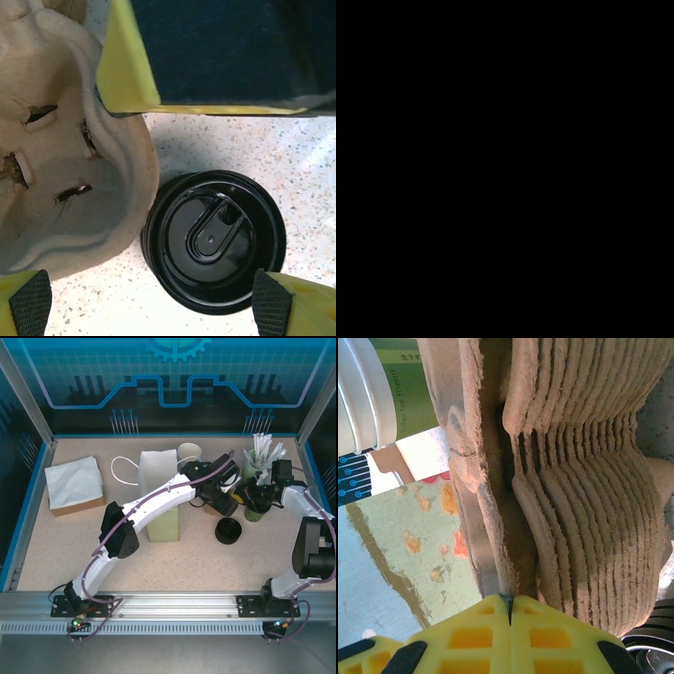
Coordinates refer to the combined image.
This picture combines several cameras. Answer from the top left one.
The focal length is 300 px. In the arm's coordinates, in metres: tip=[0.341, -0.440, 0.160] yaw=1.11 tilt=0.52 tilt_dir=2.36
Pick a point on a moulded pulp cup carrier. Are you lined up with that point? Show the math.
Moulded pulp cup carrier: pixel (32, 146)
Where the gripper would land: (119, 223)
Gap right in the image ≈ -0.053 m
Gap up in the image ≈ 0.052 m
Image right, in the arm's axes = (cos(yaw), sin(yaw)) = (cos(1.11), sin(1.11)) = (0.445, 0.896)
Image up, in the arm's axes = (-sin(yaw), cos(yaw)) = (-0.896, 0.445)
Move = gap right × image right + gap up × image up = -0.053 × (0.445, 0.896) + 0.052 × (-0.896, 0.445) = (-0.070, -0.024) m
Target = tip + move = (0.341, -0.440) + (-0.070, -0.024) = (0.271, -0.464) m
Length of the move = √((-0.070)² + (-0.024)²) = 0.074 m
Lined up (within 0.02 m)? 0.074 ≥ 0.02, so no
